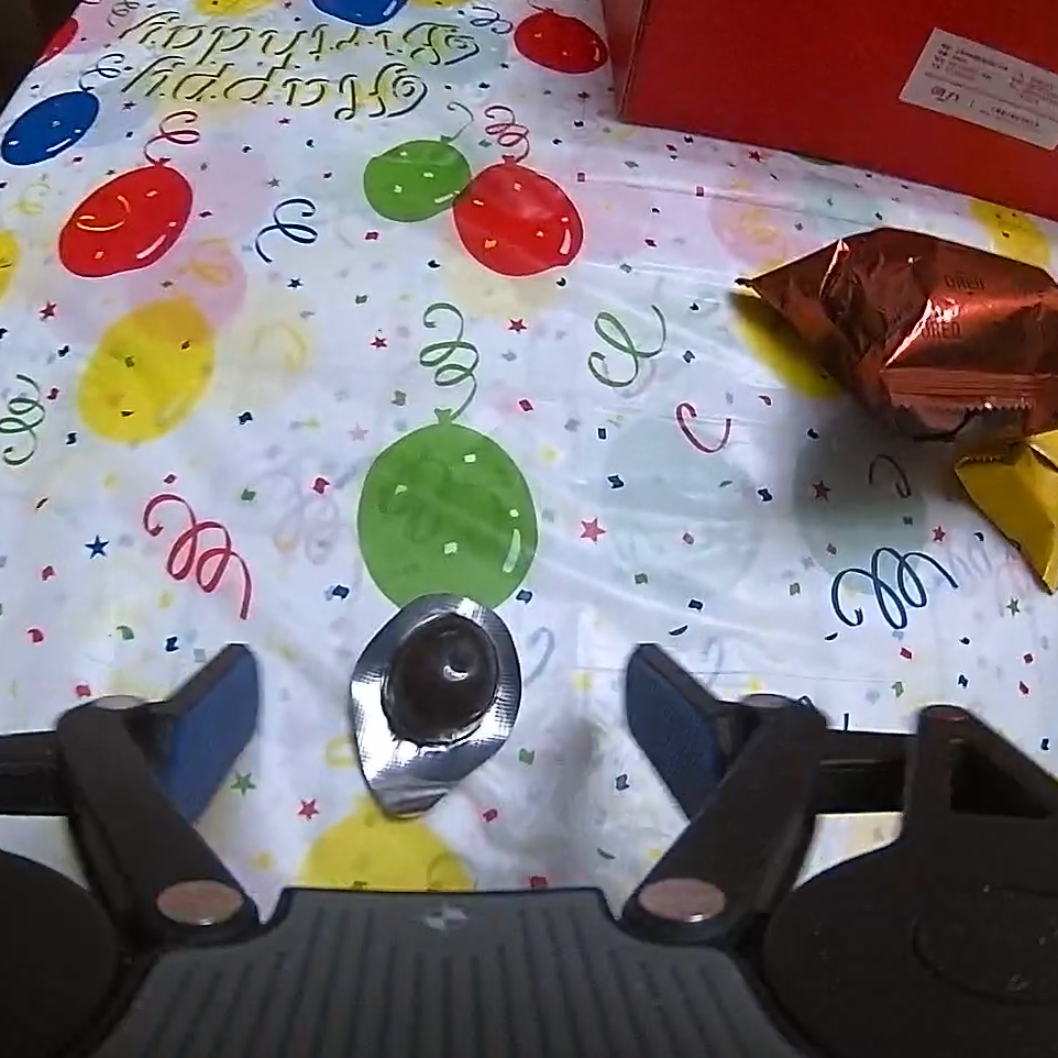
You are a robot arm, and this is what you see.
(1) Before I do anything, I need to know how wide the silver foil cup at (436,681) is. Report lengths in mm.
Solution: 44 mm.
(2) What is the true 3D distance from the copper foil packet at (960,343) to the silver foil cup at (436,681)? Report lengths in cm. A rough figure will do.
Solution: 14 cm.
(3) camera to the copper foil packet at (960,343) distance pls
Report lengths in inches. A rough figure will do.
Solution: 6 in.
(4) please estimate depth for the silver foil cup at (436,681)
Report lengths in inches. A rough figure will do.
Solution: 7 in.
